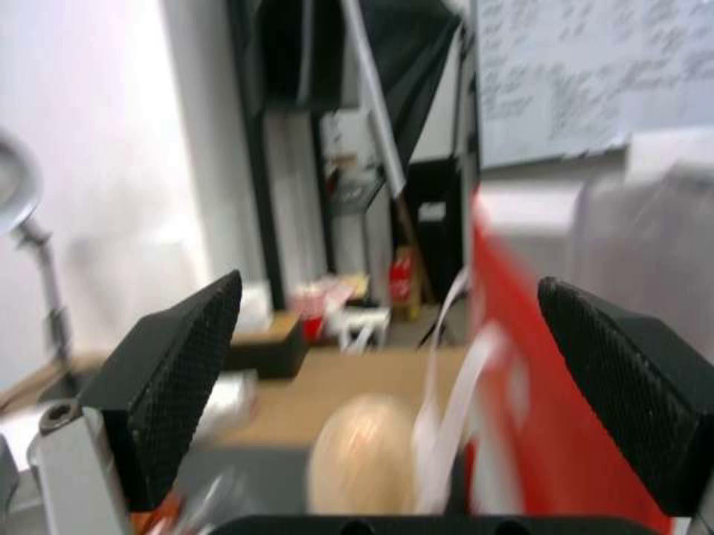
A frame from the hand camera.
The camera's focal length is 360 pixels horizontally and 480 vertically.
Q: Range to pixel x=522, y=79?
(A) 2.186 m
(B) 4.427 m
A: A
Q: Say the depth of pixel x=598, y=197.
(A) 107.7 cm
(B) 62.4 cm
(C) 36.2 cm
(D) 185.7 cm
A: C
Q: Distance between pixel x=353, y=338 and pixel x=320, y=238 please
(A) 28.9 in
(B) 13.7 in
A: B
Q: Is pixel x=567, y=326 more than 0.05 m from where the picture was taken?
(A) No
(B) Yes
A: B
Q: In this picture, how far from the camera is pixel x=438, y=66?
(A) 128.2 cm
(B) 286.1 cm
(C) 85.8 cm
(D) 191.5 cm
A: A
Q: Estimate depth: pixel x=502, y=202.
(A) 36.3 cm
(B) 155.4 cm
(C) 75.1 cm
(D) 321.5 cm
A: A
